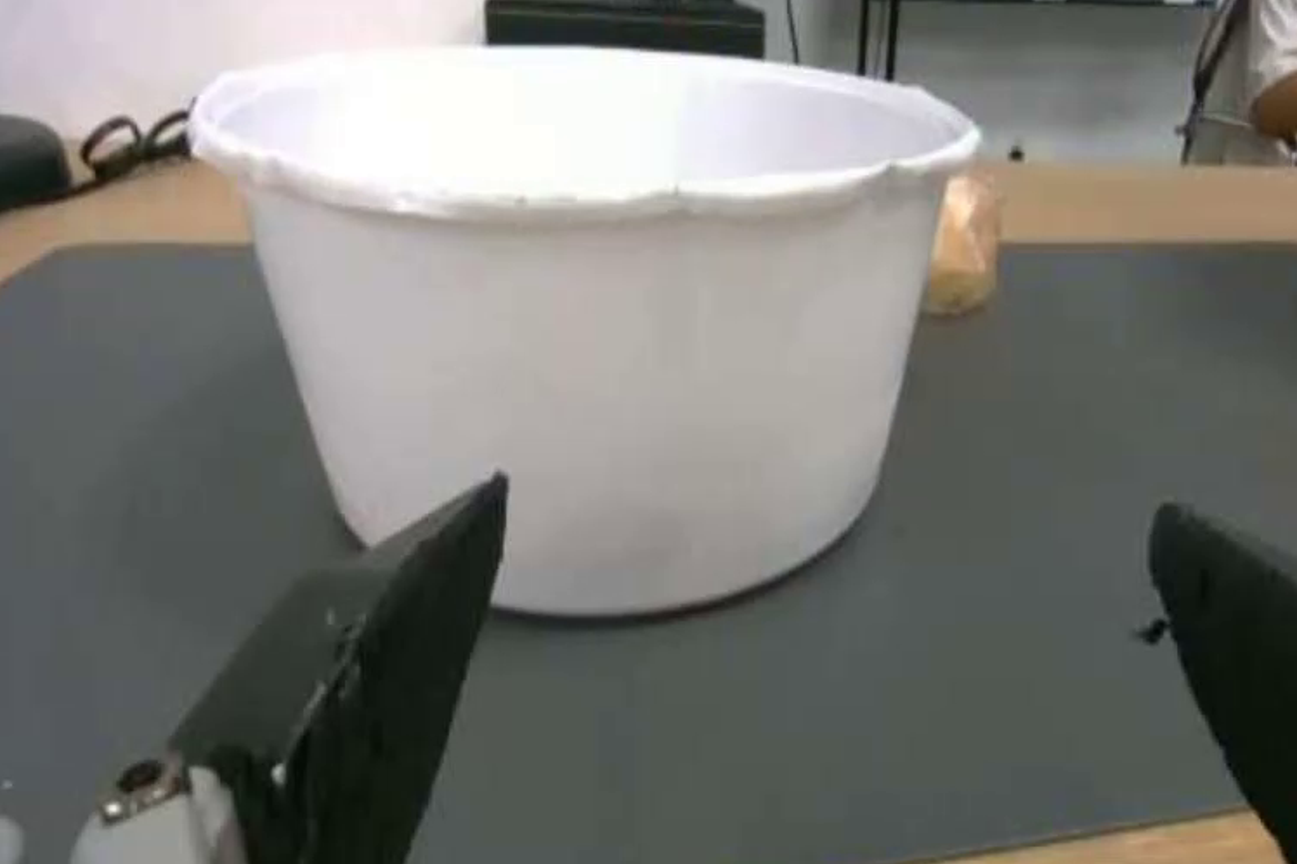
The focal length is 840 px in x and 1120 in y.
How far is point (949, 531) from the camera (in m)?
0.283
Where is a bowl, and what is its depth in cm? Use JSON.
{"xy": [586, 302], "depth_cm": 19.3}
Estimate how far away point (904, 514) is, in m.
0.289
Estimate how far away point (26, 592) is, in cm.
23.0
